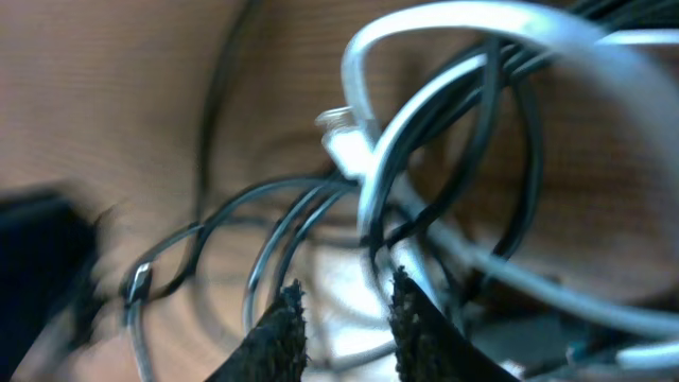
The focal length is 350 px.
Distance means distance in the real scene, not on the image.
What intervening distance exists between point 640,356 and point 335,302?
95 mm

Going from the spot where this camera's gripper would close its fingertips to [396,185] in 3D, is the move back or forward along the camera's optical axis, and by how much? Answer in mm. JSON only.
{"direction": "forward", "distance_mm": 23}

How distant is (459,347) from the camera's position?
62mm

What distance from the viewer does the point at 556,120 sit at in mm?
97

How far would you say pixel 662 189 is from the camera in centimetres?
8.8

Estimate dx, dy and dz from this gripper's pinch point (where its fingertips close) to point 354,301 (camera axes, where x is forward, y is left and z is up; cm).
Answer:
(4.0, -0.7, -0.9)

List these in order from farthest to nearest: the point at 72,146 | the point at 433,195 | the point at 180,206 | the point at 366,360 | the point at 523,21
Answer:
the point at 72,146 → the point at 180,206 → the point at 366,360 → the point at 433,195 → the point at 523,21

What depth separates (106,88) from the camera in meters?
0.192

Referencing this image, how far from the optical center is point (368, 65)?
0.394 ft

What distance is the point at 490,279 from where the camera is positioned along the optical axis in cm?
10.9

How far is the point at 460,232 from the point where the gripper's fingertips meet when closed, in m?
0.049

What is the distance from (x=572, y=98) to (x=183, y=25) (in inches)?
6.28

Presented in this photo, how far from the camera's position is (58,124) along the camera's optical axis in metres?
0.220

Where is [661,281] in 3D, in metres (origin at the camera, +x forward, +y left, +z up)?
(0.091, -0.086, -0.024)

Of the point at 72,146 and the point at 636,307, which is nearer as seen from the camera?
the point at 636,307

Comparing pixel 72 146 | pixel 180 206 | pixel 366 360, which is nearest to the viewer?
pixel 366 360

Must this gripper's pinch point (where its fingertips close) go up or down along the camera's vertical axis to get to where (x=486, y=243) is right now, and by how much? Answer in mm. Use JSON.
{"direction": "up", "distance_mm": 18}

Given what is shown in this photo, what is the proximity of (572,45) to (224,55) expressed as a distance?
0.419 feet

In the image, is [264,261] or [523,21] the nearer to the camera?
[523,21]

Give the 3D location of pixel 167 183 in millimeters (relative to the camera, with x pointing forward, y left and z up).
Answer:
(178, 88, 3)

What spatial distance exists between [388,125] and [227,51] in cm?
8.2

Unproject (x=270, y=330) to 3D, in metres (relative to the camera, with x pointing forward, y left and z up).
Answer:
(0.073, 0.014, -0.030)

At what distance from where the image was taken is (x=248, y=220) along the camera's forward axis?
0.155 metres

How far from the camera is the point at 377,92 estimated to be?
120 millimetres

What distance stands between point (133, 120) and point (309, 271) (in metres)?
0.128

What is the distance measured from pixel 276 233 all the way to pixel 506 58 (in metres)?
0.106

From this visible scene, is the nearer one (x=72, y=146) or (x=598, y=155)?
(x=598, y=155)
